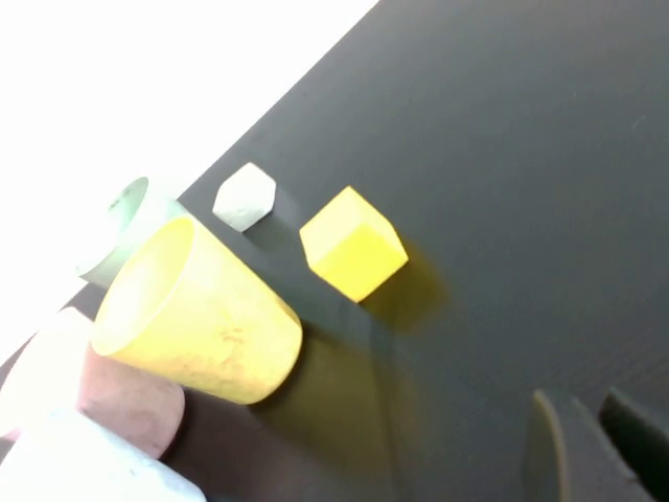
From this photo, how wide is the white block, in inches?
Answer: 1.9 inches
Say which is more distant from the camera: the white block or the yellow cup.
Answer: The white block
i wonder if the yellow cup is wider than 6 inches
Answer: Nope
